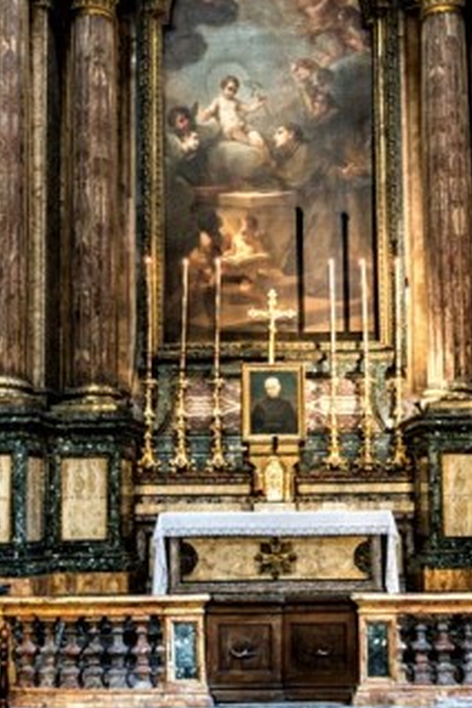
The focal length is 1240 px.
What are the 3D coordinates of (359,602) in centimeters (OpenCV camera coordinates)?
(82, 164, 821)

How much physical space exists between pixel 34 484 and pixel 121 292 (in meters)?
2.58

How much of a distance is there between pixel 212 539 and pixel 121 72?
5551 mm

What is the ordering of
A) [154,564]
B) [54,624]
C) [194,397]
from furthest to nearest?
[194,397], [154,564], [54,624]

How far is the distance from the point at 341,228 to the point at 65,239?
2.92 m

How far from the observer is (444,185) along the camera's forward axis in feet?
40.5

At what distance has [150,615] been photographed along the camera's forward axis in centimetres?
826

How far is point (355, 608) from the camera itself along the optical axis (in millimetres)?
8980

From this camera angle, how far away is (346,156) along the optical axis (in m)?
13.4

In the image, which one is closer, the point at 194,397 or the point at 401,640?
the point at 401,640

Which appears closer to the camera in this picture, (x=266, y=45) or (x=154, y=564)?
(x=154, y=564)

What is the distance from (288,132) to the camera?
44.1 feet

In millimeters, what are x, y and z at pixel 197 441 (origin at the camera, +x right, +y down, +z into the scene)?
(-395, 895, 12644)

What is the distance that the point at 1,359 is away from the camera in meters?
11.5

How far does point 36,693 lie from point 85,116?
6311 mm

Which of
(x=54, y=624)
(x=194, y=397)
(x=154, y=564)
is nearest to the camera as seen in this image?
(x=54, y=624)

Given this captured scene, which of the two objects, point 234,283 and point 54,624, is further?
point 234,283

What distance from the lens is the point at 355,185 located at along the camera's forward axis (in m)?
13.3

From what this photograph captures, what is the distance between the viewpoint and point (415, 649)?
27.4ft

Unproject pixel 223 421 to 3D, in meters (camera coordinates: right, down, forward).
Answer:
(-0.12, 0.70, 12.73)

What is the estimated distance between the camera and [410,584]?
11.8 metres

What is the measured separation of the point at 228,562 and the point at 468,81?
562 centimetres

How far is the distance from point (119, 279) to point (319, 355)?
224 centimetres
